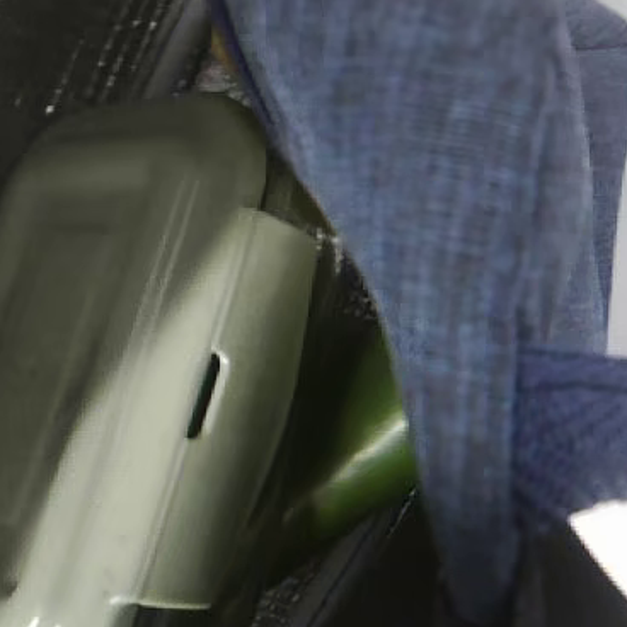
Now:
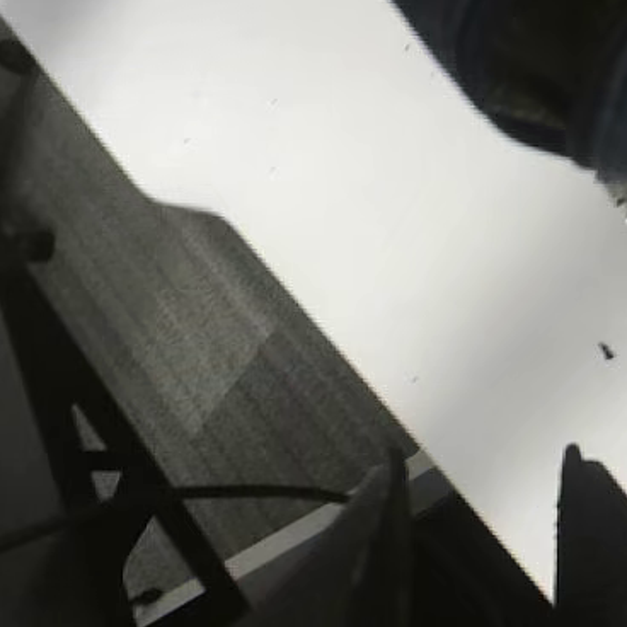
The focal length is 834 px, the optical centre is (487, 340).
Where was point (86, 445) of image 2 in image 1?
out of view
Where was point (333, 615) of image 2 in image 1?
on the gripper
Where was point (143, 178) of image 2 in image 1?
out of view
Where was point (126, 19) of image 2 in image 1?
out of view
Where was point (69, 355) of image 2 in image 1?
out of view
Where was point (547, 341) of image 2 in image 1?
out of view
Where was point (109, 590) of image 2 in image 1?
out of view
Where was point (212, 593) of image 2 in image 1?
out of view
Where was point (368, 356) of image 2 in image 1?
out of view
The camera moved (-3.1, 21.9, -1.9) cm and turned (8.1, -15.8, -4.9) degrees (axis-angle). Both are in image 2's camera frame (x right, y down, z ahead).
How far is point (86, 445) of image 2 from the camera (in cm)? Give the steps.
Match in image 1: out of view, so can't triangulate
Depth by eye ~ 45.4 cm
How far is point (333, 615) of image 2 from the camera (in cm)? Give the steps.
Match in image 1: it moves with the camera, so can't triangulate
Depth by eye ~ 8.0 cm
